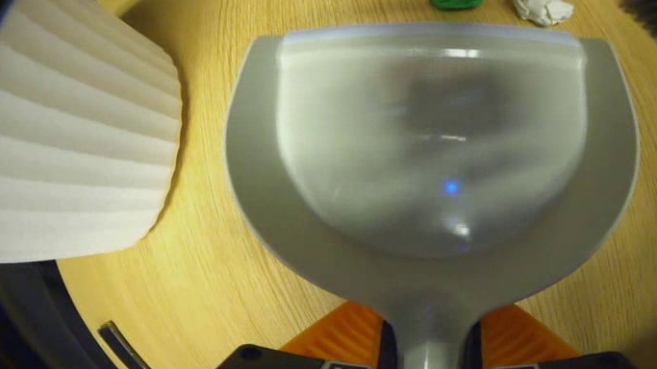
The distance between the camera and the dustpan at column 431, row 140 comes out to 0.146 meters.
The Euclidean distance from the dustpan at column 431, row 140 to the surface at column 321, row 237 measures 0.077 meters.
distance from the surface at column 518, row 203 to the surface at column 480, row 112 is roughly 0.056 meters
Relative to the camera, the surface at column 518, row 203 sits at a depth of 0.126 meters.
